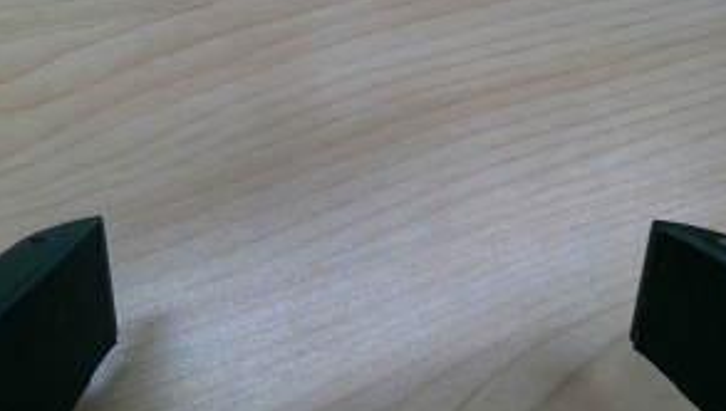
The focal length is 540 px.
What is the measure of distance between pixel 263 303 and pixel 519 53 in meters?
0.10

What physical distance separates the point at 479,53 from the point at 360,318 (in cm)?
8.2

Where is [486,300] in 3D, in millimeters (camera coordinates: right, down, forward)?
(25, 19, 112)

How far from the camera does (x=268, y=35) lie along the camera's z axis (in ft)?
0.48

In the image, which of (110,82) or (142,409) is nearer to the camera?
(142,409)

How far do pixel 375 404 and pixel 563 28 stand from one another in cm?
11.8

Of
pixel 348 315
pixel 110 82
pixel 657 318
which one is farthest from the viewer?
pixel 110 82

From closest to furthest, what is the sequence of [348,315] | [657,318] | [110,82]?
[657,318]
[348,315]
[110,82]

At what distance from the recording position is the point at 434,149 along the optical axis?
13.0 cm

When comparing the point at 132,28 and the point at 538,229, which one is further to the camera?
the point at 132,28

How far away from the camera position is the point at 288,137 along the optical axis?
12.8 centimetres

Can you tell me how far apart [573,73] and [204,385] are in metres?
0.12

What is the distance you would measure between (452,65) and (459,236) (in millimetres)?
51

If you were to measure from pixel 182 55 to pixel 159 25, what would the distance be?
0.53 inches

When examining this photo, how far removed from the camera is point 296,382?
100 mm

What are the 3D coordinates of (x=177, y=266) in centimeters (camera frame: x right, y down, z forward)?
(-3.9, 1.3, 10.9)

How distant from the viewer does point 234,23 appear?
0.480ft

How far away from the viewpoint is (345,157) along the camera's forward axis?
0.416 ft

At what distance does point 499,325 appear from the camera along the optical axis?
11.0cm

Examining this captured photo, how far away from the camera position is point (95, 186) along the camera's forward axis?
116mm

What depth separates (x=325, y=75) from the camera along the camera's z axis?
0.14 m

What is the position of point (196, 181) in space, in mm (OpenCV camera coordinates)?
(-38, -5, 120)
